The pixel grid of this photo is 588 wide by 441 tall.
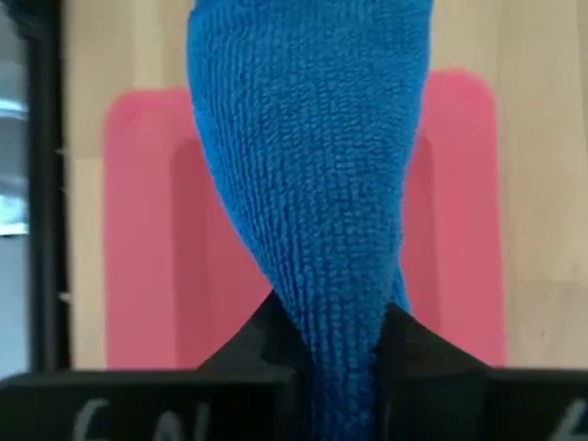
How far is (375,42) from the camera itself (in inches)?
3.68

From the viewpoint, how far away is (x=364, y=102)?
0.09 metres

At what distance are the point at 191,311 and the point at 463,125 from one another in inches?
8.03

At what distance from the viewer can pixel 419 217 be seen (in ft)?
0.80

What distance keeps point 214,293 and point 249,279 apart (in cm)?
2.4

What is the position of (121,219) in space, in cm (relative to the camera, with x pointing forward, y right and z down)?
(25.7, -11.1, 0.0)

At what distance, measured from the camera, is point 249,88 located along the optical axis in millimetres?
88

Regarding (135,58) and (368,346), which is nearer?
(368,346)

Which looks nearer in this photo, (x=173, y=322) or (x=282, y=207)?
(x=282, y=207)

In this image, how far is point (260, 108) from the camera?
86mm

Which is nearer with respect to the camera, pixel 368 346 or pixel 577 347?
pixel 368 346

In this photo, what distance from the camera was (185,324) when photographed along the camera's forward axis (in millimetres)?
245

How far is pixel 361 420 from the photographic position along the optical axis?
7.1 cm

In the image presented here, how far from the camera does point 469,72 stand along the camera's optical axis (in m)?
0.25

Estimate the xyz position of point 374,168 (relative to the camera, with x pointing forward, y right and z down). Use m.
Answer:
(0.085, 0.017, -0.011)

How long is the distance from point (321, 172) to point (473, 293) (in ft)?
0.64

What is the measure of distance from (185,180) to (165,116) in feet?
0.15

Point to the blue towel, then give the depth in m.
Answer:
(314,184), 0.082 m
